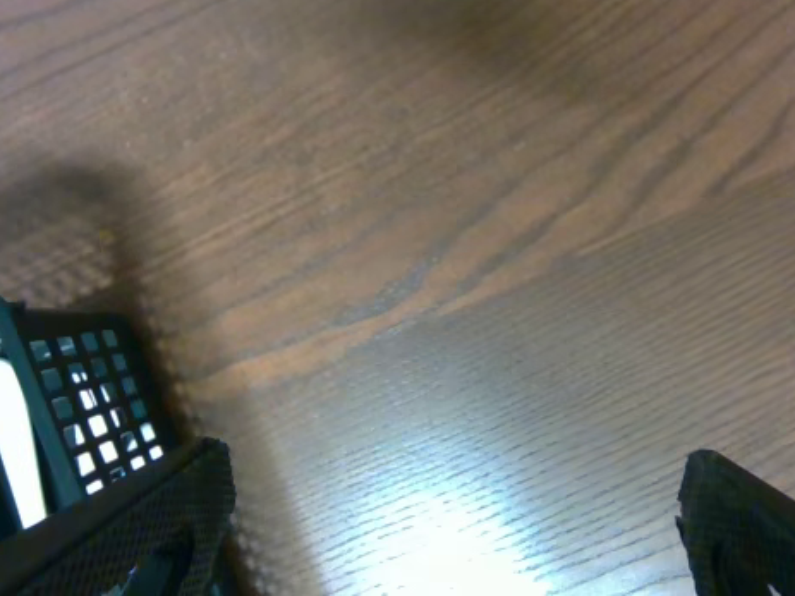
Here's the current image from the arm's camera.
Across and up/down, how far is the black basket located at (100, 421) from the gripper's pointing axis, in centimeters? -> left: 15.3 / down: 8.2
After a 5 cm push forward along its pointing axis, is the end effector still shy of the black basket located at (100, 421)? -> Yes.
